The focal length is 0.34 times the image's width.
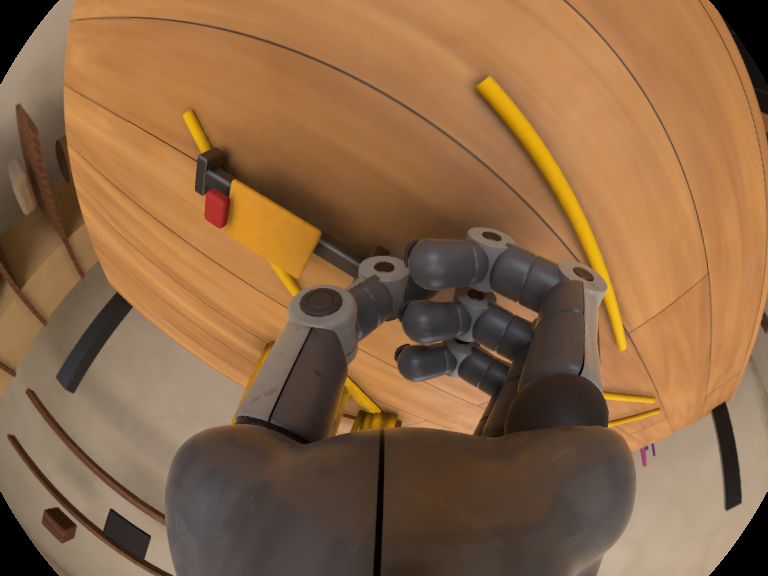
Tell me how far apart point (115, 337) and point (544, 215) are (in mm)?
2619

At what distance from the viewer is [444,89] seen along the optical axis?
0.095 m

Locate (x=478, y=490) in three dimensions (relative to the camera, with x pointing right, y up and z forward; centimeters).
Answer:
(1.1, -2.4, 2.3)

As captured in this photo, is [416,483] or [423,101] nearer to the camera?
[416,483]

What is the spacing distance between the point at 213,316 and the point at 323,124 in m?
0.298

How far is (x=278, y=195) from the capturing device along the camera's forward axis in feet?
0.510

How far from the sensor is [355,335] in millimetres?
112

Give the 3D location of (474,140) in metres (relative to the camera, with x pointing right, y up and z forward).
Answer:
(0.044, 0.072, 0.109)

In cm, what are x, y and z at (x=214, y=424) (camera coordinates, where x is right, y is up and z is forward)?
(-128.3, -103.3, 150.3)

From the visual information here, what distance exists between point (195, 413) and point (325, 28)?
7.349 ft

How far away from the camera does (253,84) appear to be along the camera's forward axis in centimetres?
10.5

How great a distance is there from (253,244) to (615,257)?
0.231 metres

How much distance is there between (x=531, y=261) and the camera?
0.289 ft

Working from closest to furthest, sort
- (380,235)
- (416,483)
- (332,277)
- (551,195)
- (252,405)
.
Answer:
(416,483) < (252,405) < (551,195) < (380,235) < (332,277)

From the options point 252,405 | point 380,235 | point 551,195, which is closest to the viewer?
point 252,405

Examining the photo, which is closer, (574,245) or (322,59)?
(322,59)

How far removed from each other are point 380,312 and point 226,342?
34.3 cm

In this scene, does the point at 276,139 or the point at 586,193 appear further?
the point at 276,139

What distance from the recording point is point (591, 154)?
3.62 inches

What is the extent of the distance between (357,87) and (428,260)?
0.307 feet

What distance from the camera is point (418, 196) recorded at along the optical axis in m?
0.137

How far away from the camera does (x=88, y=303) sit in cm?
122.6

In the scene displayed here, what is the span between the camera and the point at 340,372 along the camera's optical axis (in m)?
0.087
